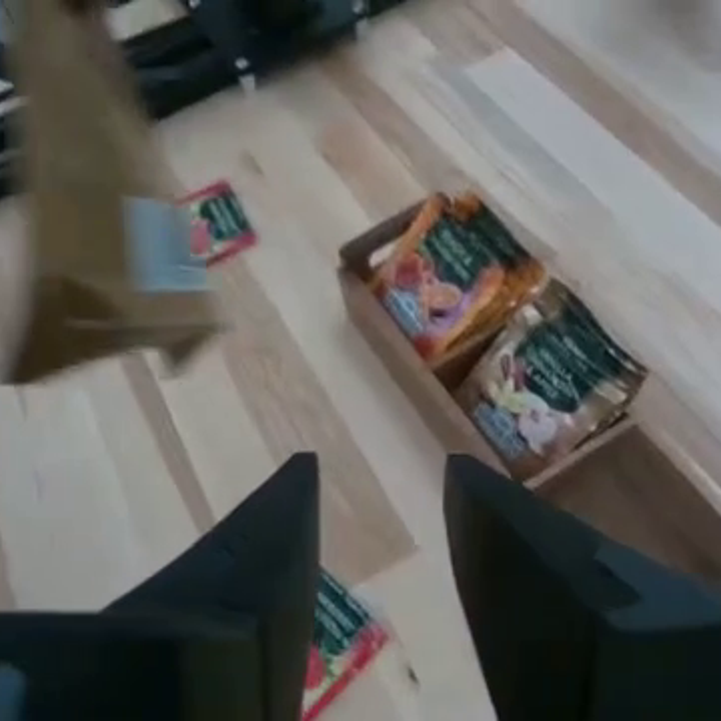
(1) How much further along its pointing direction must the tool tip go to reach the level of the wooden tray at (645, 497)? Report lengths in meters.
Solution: 0.183
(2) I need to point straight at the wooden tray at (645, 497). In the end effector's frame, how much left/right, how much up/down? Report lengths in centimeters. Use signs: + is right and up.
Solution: 15.1, -12.0
